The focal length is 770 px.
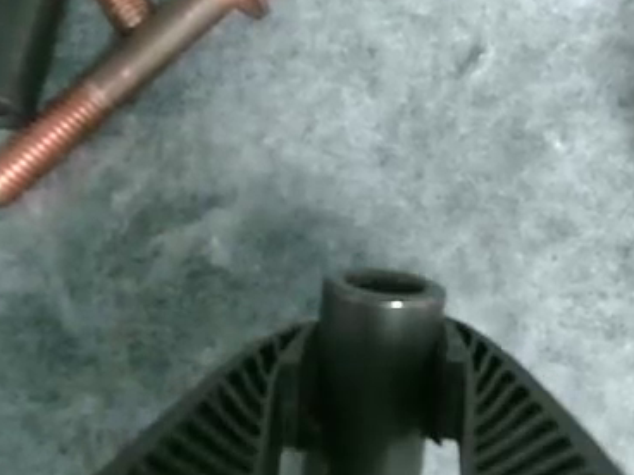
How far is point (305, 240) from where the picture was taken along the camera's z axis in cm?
15.7

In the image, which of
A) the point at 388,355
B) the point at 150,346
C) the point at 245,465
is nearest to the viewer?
the point at 245,465

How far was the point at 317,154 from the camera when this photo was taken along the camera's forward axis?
0.534 ft

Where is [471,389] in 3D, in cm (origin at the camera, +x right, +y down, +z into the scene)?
(2.1, 2.1, 10.6)

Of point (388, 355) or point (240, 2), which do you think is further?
point (240, 2)

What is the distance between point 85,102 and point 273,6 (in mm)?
45

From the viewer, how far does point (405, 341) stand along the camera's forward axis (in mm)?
115

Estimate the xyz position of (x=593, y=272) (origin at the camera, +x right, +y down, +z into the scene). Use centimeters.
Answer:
(5.7, 0.8, 15.7)

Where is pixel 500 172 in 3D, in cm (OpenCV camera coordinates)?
(3.9, -1.4, 16.3)

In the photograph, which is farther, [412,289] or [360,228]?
[360,228]

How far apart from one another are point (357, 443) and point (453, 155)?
0.070m

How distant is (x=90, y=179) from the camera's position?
16.0 cm

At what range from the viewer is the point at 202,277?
15.5 centimetres

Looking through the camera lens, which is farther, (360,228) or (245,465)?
(360,228)

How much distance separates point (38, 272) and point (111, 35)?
53 mm

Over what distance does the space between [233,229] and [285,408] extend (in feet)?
0.179

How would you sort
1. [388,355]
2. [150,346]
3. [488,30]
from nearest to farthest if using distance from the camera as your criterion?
[388,355] → [150,346] → [488,30]

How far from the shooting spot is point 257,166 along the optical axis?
162 millimetres

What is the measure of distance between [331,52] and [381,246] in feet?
0.149

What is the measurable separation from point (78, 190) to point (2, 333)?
3.0 cm

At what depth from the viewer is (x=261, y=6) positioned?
0.165 meters

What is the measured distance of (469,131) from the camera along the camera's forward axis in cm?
16.5

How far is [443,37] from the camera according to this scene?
0.563 ft
